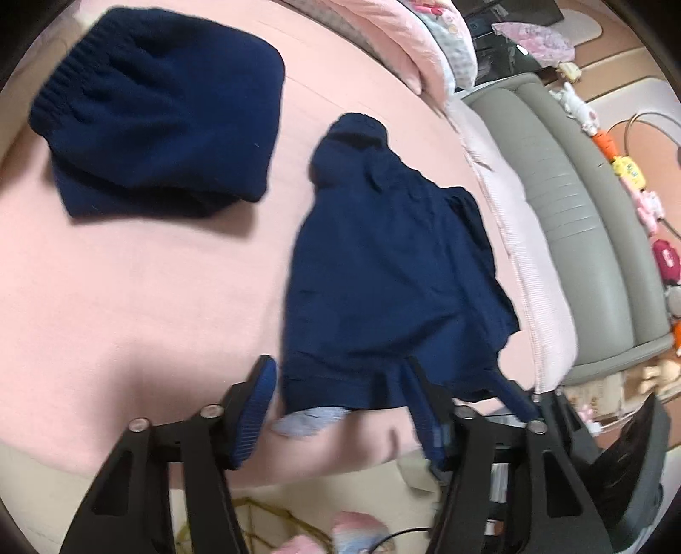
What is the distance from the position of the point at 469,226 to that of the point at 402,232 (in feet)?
0.471

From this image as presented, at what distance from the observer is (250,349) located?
0.456ft

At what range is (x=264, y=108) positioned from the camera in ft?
0.386

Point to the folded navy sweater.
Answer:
[158,115]

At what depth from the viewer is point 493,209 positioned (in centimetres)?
61.2

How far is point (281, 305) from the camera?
0.525ft

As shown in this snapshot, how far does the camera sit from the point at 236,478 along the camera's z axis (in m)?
0.109

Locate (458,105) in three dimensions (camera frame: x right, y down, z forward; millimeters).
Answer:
(553, -833, 878)

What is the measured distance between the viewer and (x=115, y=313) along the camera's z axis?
97mm

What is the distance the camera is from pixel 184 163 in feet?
0.343

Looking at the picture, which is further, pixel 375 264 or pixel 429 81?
pixel 429 81

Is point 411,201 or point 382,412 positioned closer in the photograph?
point 382,412

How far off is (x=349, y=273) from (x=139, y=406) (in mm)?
153

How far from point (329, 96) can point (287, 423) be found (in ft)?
1.213

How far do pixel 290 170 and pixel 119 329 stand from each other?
0.170 metres

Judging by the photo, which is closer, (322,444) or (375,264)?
(322,444)

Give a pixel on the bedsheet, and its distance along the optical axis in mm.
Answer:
[128,298], 103 mm

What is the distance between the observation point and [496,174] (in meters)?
0.703

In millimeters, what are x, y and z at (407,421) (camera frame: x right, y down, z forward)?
(60, 108, 195)
